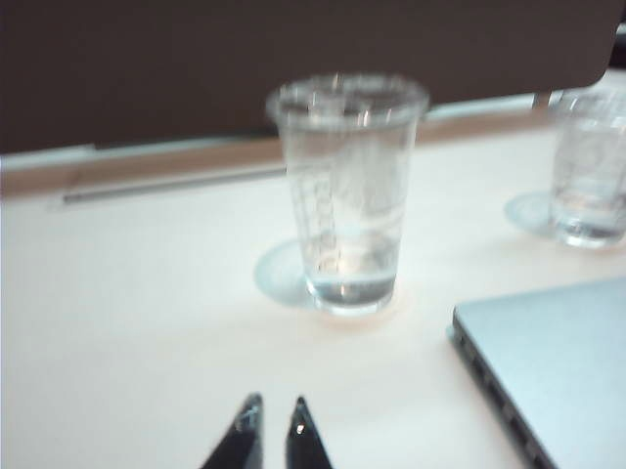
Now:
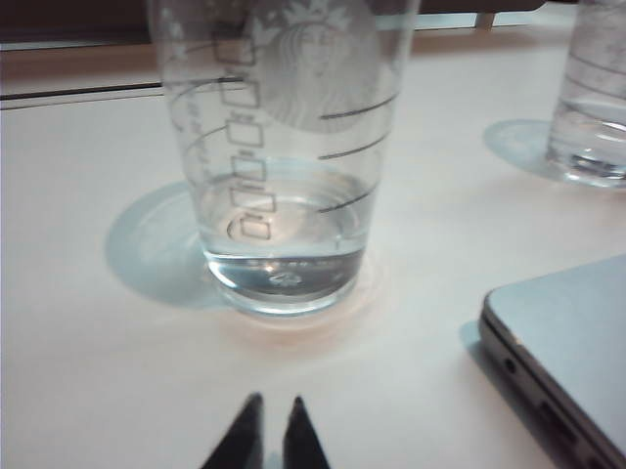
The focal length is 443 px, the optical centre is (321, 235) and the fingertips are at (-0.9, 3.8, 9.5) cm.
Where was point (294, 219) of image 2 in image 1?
[352, 260]
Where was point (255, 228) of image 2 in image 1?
[331, 265]
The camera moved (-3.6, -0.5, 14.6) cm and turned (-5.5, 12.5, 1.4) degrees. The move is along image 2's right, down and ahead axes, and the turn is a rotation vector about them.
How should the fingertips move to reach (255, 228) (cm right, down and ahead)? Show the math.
In image 1: (331, 265)
Lens distortion: small
Without the rotation = (331, 265) rotated by (5.5, -12.5, -1.4) degrees = (233, 223)
Disparity in x = 233 - 255 = -22 px
Pixels from centre = 233 - 321 = -88 px
Depth = (focal length * move right - pixels from centre * move ahead) / disparity = (443 * (-3.6) - (-88) * 14.6) / (-22) = (-1594.8 - (-1284.8)) / (-22) = -310 / (-22) = 14.1 cm
Right of the camera = (x - centre x) * depth / focal length = (255 - 321) * 14.1 / 443 = -2.1 cm
Down from the camera = (y - centre y) * depth / focal length = (228 - 235) * 14.1 / 443 = -0.2 cm
Offset = (right, down, depth) - fingertips = (-2.1, -0.2, 14.1) - (-0.9, 3.8, 9.5) = (-1.2, -4.0, 4.6) cm
If I closed now, would that point be between the fingertips? no
